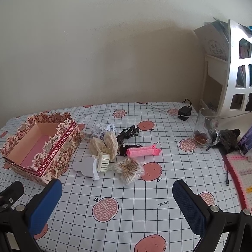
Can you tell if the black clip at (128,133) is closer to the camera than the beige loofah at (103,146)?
no

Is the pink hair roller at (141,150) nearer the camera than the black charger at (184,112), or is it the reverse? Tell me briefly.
Looks like the pink hair roller.

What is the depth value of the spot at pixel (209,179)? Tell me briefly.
About 31.4 centimeters.

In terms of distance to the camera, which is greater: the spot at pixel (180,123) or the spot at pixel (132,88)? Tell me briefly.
Looks like the spot at pixel (132,88).

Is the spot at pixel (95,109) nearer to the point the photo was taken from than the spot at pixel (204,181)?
no

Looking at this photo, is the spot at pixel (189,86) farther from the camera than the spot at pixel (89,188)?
yes

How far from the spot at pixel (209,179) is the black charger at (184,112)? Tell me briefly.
Roughly 30.6 centimeters in a straight line.

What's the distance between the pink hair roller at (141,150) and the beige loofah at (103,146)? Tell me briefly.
I'd say 11.6 centimeters.

